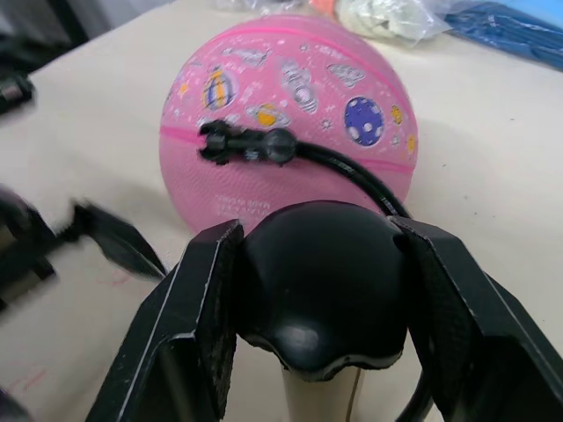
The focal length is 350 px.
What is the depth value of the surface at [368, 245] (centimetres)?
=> It's 7.8 cm away.
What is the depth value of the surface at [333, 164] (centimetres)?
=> It's 14.6 cm away.
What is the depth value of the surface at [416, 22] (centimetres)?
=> It's 44.7 cm away.
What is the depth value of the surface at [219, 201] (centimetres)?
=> It's 19.7 cm away.
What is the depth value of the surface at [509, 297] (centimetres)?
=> It's 6.2 cm away.
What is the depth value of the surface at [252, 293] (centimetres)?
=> It's 7.6 cm away.
